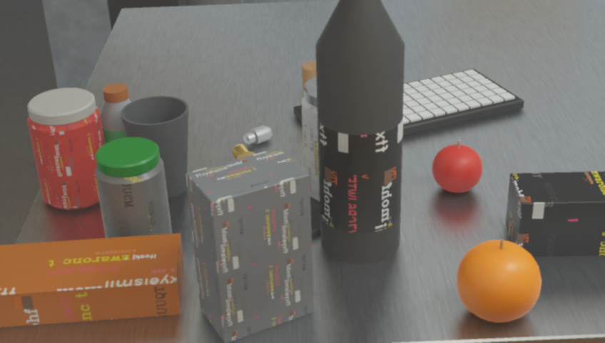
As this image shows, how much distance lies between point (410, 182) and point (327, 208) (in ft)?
0.64

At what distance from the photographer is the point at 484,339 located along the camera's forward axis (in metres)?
0.85

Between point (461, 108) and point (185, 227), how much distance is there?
444 millimetres

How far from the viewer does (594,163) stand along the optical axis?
1.14 meters

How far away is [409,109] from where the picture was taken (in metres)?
1.26

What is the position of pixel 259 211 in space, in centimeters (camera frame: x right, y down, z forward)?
(-3.9, 3.6, 81.1)

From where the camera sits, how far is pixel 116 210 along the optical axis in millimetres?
961

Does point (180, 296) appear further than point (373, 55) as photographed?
Yes

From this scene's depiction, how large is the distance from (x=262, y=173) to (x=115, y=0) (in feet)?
5.42

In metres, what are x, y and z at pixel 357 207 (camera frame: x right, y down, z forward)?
(0.056, 0.037, 0.932)

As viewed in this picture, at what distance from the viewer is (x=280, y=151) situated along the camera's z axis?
0.86 metres

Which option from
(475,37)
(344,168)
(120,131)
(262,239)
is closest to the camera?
(262,239)

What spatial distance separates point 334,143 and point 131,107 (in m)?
0.31

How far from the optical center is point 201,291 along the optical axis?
88.7 centimetres

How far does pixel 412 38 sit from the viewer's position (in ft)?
5.04

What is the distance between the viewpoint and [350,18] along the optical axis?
2.801 feet

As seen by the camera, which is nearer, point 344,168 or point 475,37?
point 344,168
